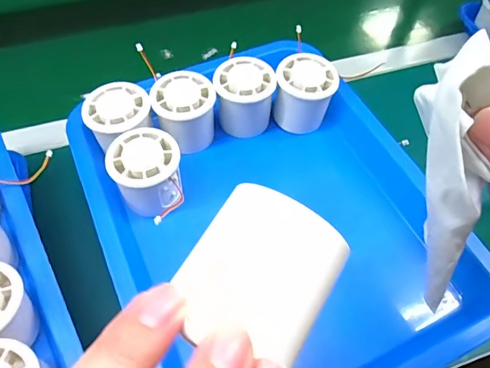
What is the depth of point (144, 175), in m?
0.326
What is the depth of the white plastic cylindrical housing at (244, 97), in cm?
40.2
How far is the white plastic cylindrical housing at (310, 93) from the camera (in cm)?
40.5
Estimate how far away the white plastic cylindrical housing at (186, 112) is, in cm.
38.8
